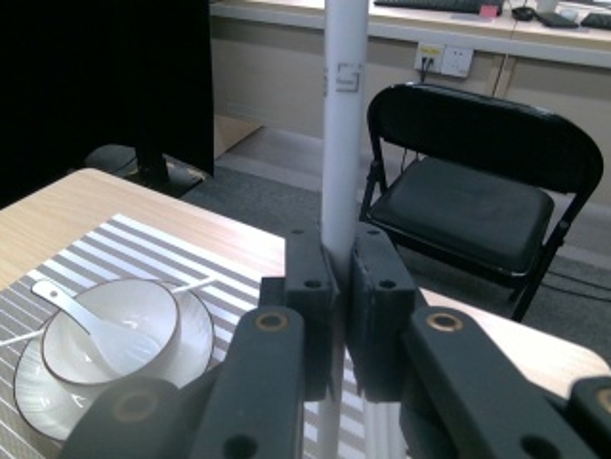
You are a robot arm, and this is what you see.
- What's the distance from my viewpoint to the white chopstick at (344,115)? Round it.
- About 8 cm
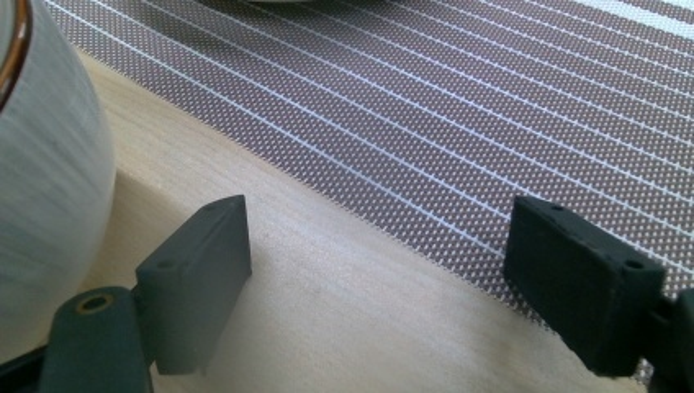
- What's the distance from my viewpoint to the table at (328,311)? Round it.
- About 10 cm
